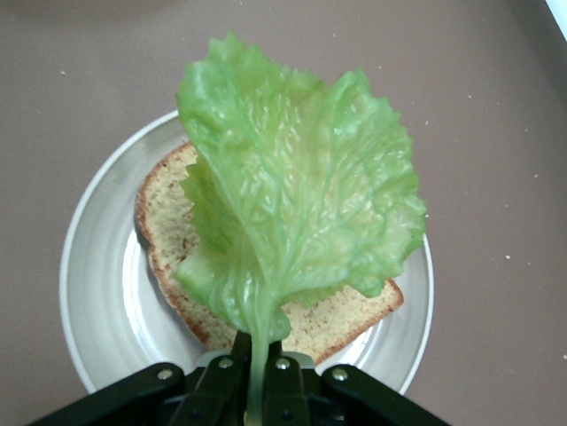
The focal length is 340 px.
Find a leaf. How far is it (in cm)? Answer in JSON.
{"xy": [297, 205], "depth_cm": 12.7}
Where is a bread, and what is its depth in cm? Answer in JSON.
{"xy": [163, 232], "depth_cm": 17.4}
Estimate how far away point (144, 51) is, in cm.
22.0
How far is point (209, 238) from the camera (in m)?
0.14
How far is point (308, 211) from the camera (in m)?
0.13
